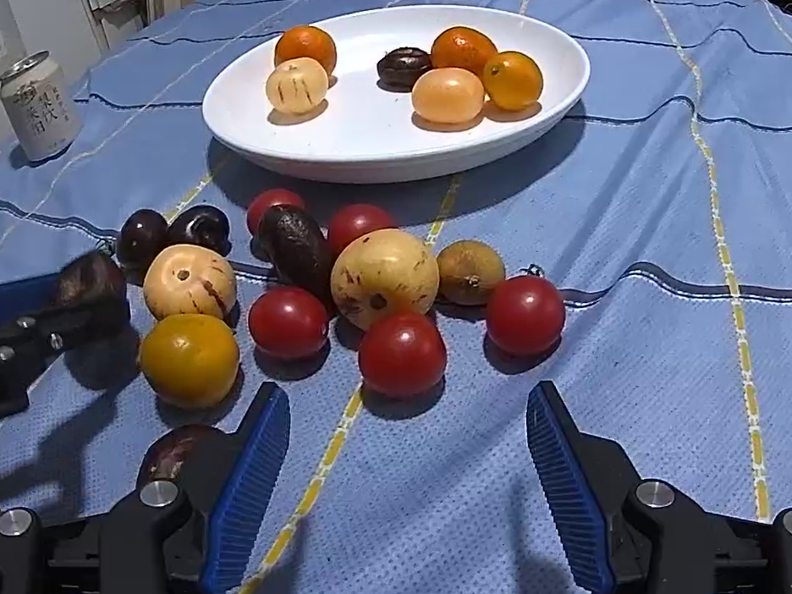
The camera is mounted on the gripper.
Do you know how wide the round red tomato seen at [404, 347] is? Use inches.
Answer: Around 1.1 in
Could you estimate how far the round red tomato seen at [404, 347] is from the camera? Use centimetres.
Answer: Around 17.0 cm
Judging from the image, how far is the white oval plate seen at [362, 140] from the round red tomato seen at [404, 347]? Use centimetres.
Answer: Around 17.3 cm
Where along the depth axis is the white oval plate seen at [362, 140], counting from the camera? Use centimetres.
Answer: Around 30.9 cm
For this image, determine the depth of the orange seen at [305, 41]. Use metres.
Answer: Around 0.342 m
